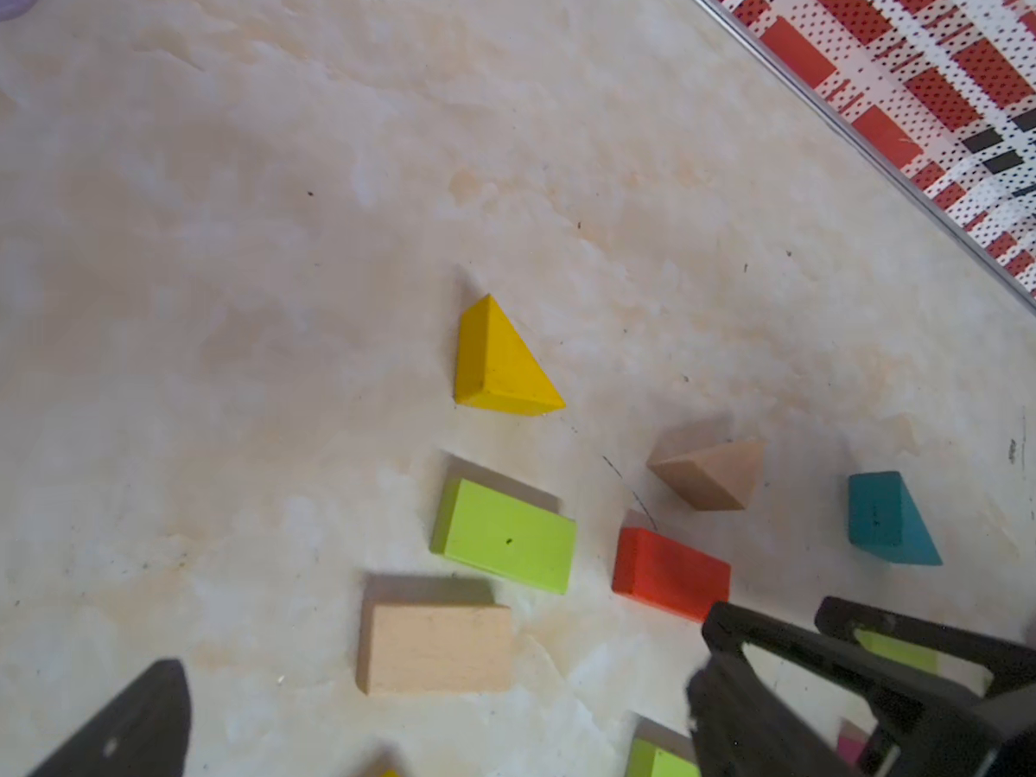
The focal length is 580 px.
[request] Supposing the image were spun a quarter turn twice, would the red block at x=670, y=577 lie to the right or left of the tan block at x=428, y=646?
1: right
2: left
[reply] 2
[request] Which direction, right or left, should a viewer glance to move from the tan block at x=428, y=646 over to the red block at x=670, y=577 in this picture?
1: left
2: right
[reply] 2
